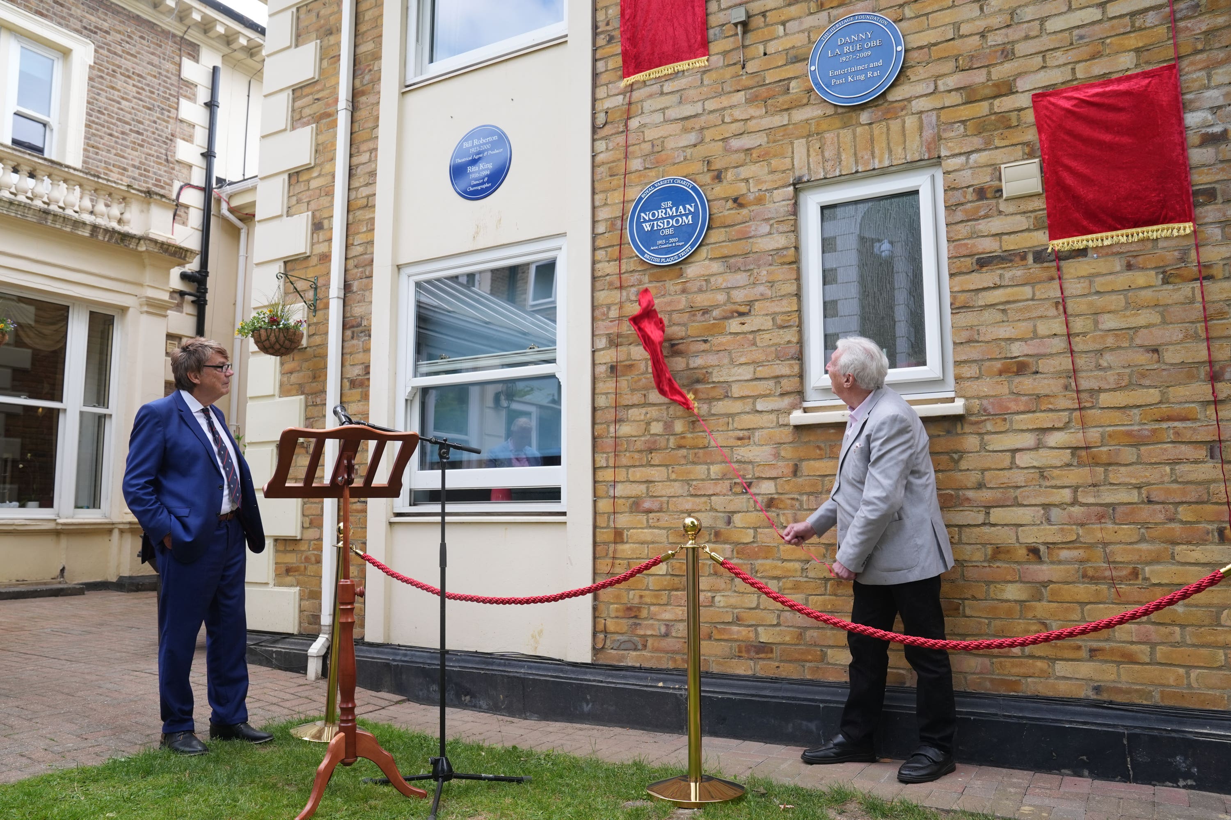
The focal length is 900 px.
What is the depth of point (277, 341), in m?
6.70
